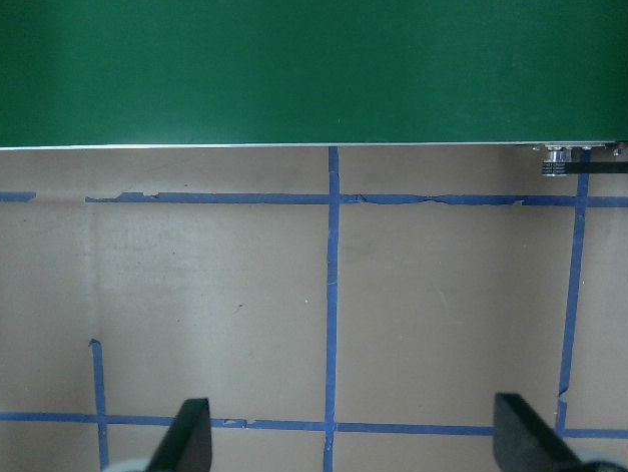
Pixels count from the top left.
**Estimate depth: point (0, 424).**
20.0 in

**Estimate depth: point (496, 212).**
17.8 in

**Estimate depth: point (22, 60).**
15.0 in

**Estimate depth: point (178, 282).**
18.7 in

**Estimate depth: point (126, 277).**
18.8 in

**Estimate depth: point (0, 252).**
18.9 in

